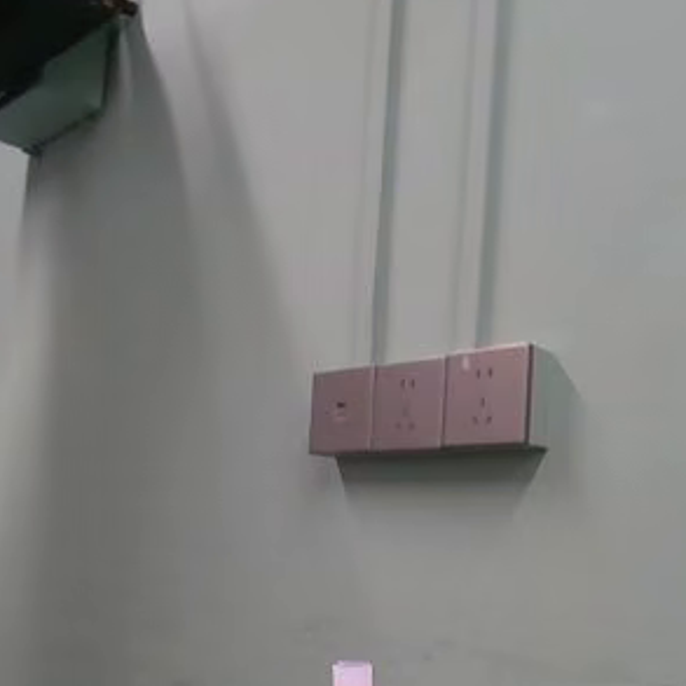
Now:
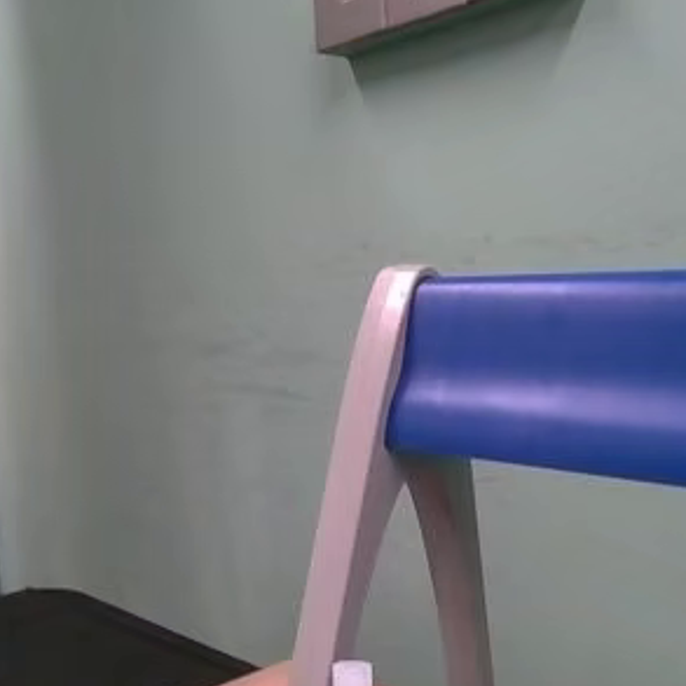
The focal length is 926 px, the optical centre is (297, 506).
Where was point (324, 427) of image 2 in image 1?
out of view
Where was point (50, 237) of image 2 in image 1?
[43, 543]
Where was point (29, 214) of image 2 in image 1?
[27, 518]
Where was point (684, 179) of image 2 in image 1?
[620, 632]
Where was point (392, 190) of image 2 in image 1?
[363, 580]
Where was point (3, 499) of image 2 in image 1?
out of view
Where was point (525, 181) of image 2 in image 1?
[482, 601]
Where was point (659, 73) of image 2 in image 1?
[600, 538]
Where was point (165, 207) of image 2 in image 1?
[155, 543]
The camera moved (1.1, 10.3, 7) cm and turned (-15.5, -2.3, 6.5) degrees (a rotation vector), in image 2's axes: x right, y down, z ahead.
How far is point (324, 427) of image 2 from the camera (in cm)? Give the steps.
Match in image 1: out of view, so can't triangulate
Depth by eye ≈ 97.7 cm
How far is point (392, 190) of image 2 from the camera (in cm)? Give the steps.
Match in image 1: (363, 580)
Lens distortion: small
Corrected for the turn = (363, 580) rotated by (15.5, 2.3, -6.5) degrees = (396, 317)
Disparity in y = 317 − 190 = 127 px
Pixels from centre = 317 − 506 = -189 px
Depth = (focal length × move down − pixels from centre × move ahead) / disparity = (926 × 10.3 − (-189) × 7) / 127 = (9537.8 − (-1323)) / 127 = 10860.8 / 127 = 85.5 cm
